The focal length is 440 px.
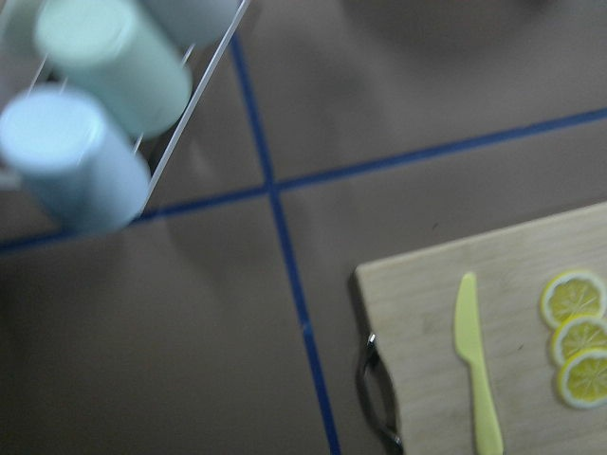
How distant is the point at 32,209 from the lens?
0.40 m

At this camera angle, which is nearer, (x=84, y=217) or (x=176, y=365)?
(x=84, y=217)

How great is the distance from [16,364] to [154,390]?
0.425 ft

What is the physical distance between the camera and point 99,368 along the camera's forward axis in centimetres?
40.8

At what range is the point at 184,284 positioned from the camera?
0.40 m

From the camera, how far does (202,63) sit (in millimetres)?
391

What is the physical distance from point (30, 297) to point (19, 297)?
0.01 metres

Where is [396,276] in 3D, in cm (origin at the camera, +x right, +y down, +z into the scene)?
(8.2, 4.1, 39.1)

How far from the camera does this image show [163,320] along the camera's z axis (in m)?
0.41

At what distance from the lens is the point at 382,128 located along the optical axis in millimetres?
396

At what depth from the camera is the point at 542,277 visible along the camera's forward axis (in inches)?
15.40

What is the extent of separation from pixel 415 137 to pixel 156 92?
22.7 centimetres

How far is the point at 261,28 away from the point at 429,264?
0.26m

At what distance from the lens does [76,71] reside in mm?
244

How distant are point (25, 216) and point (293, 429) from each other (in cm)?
31.5

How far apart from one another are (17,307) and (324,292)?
0.928 feet

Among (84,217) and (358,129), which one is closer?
(84,217)

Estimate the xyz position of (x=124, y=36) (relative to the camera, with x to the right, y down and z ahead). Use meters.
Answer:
(-0.098, -0.106, 0.241)

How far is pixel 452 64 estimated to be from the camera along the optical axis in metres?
0.39

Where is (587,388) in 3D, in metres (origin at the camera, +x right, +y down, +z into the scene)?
(0.256, 0.143, 0.397)

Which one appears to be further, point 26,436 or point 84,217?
point 26,436
